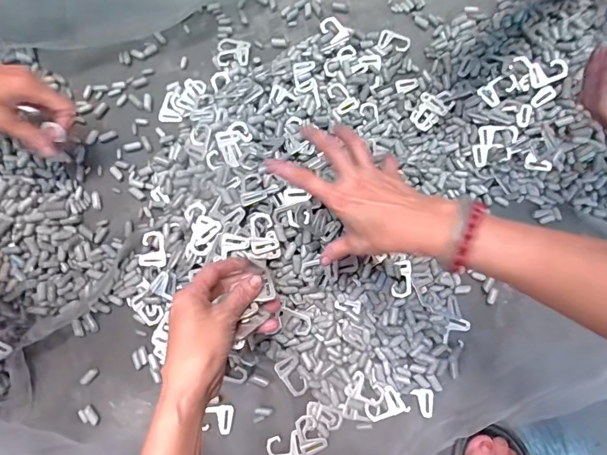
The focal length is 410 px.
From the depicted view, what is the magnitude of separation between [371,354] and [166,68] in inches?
17.70

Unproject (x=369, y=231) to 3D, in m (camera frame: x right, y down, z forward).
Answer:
(0.056, 0.003, 0.353)

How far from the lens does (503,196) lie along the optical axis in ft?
1.673

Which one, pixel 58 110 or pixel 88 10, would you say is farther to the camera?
pixel 88 10

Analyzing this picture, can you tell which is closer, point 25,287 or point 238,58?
point 25,287

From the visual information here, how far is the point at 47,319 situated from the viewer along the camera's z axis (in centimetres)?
46.7

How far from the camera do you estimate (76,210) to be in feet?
1.652

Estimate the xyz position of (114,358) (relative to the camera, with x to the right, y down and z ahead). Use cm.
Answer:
(-22.0, 15.3, 48.3)

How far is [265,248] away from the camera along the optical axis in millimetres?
453

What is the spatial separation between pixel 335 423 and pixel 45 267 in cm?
37.6

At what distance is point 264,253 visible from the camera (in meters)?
0.453

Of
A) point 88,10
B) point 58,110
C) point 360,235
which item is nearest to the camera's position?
point 360,235

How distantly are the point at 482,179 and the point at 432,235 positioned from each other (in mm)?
229

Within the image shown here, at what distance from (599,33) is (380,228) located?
403 millimetres

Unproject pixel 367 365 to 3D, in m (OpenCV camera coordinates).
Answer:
(0.072, 0.157, 0.469)

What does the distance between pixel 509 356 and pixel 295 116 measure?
0.392 m

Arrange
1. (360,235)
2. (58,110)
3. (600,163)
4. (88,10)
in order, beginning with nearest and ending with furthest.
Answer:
(360,235), (58,110), (600,163), (88,10)

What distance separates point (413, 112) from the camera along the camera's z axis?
0.531 m

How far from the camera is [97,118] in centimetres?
53.4

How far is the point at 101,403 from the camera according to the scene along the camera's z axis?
0.469 meters

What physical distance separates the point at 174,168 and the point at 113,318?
0.194 metres

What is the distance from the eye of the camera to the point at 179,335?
0.330m

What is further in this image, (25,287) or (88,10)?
(88,10)
